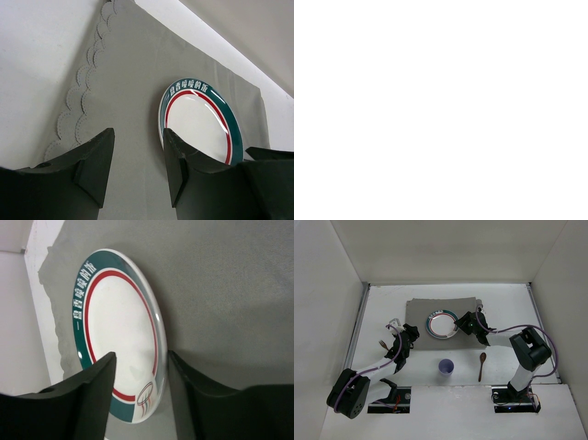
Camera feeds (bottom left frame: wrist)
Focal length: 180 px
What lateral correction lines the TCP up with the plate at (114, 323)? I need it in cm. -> Left: 3.6 cm
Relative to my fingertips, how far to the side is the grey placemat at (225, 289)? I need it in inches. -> Right: 2.3 in
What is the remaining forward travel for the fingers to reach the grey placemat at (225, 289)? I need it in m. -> 0.020 m
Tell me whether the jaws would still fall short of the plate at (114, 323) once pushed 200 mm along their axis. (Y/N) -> N
